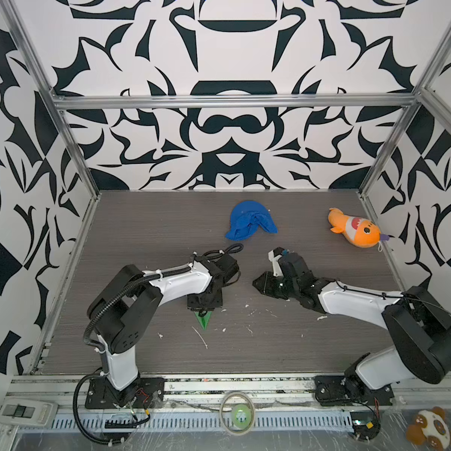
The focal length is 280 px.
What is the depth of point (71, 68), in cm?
88.9
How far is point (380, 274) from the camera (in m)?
1.013
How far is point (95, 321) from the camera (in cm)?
48.7
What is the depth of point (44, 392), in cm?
76.5
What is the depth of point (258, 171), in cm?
121.8
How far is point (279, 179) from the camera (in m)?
1.251
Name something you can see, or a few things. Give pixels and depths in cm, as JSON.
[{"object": "brown white plush toy", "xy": [430, 428], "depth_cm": 68.1}, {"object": "blue crumpled cloth", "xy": [246, 216], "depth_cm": 107.1}, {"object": "white tape roll", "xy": [221, 418], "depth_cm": 70.3}, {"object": "black base cable", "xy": [76, 388], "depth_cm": 70.0}, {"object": "aluminium front rail", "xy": [27, 394], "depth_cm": 76.4}, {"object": "small black electronics box", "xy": [366, 424], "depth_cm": 71.8}]
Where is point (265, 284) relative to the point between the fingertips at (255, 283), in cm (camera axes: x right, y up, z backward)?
1.7, 2.1, 10.5
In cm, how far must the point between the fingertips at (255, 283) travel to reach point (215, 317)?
16.3
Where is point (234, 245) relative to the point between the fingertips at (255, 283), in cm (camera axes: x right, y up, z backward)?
-7.2, 13.0, 10.0
